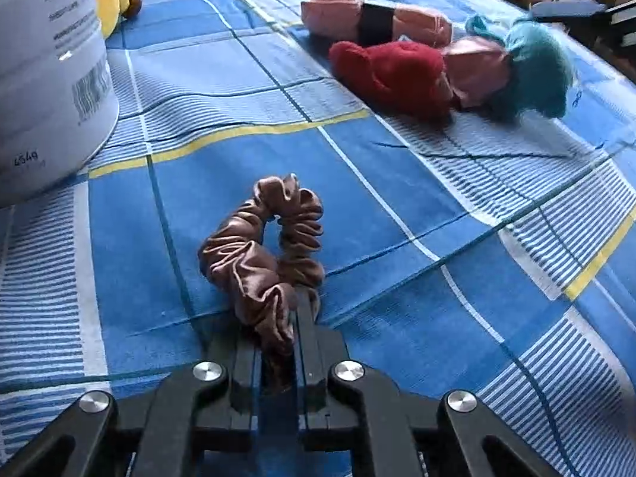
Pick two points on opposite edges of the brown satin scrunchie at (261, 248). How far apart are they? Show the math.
Real size ≈ 3.9 cm
Opposite edges: (228, 216), (317, 296)
Apparent size = √((317 − 228)² + (296 − 216)²) = 120 px
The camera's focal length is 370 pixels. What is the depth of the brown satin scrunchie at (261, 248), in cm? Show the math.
Distance = focal length × real size / apparent size = 370 × 3.9 / 120 = 12.0 cm
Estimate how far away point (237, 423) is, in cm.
6.6
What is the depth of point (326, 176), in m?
0.172
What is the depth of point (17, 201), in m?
0.152
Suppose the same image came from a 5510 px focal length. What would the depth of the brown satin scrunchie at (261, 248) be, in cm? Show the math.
Distance = focal length × real size / apparent size = 5510 × 3.9 / 120 = 179.1 cm
